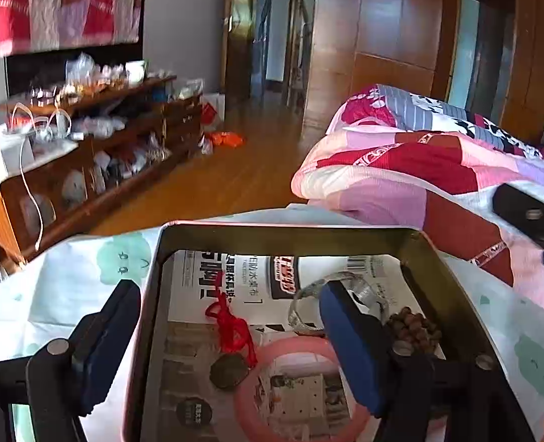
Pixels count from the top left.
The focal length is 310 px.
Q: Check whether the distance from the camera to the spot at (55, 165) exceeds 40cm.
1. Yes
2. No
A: 1
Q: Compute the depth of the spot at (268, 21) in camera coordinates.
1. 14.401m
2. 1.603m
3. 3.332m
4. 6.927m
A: 3
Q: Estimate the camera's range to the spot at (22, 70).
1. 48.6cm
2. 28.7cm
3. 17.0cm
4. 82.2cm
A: 4
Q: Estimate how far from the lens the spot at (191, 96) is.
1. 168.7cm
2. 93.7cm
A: 1
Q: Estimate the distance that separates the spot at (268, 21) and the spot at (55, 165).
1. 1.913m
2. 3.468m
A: 2
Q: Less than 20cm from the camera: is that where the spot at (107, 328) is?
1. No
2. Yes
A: 2
